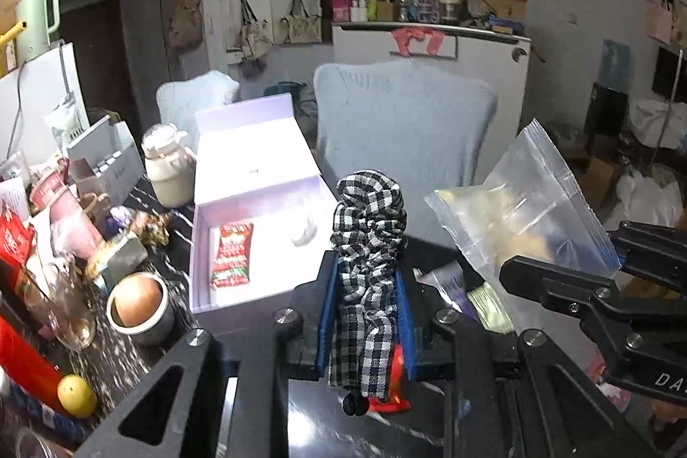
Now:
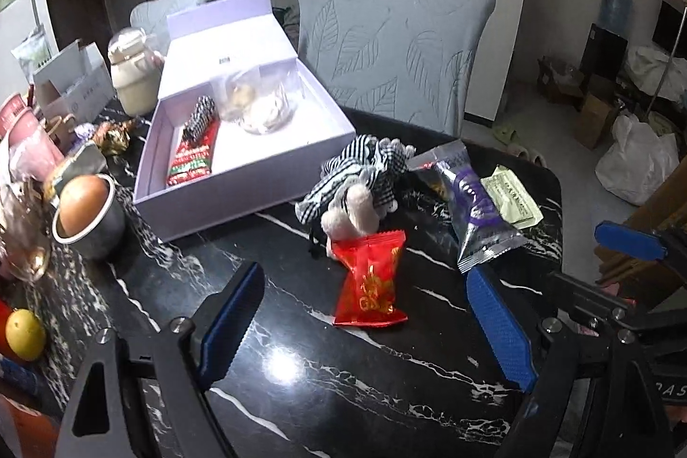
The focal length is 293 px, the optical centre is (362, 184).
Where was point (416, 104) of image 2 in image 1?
[424, 204]
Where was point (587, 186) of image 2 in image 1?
hidden
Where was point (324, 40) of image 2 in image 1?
[340, 139]
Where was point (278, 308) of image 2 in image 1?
[313, 396]
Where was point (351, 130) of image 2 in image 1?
hidden
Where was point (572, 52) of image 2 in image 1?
[575, 113]
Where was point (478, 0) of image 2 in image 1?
[481, 105]
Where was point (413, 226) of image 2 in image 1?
hidden
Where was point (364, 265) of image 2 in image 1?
hidden
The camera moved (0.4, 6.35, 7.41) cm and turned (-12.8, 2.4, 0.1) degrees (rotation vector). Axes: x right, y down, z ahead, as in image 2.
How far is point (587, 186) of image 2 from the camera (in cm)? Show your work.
Same point in image 1: hidden, so can't triangulate
Estimated depth ≈ 132.0 cm
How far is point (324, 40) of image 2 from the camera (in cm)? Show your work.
Same point in image 1: (340, 139)
Lens distortion: too large to triangulate
Estimated depth ≈ 60.2 cm
